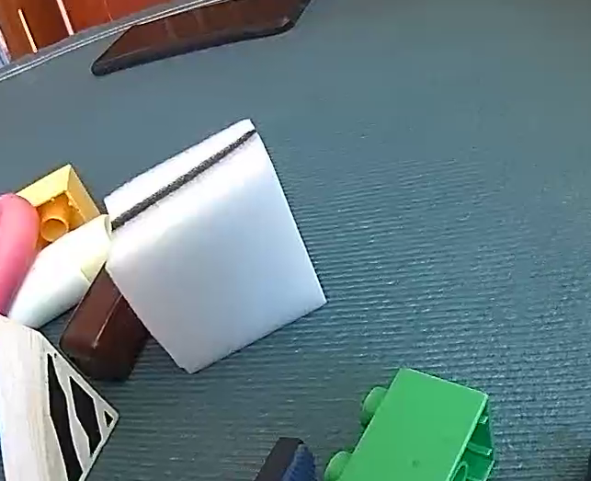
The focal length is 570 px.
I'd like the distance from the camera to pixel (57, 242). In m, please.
Pixel (57, 242) sits about 0.198 m away.
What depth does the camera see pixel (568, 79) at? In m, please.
0.224 m or so.
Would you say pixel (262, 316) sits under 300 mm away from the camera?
Yes
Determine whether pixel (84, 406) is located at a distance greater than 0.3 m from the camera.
No
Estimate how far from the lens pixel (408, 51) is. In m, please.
Somewhere near 0.279 m.
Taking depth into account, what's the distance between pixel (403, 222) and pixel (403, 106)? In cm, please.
About 7.7 cm.
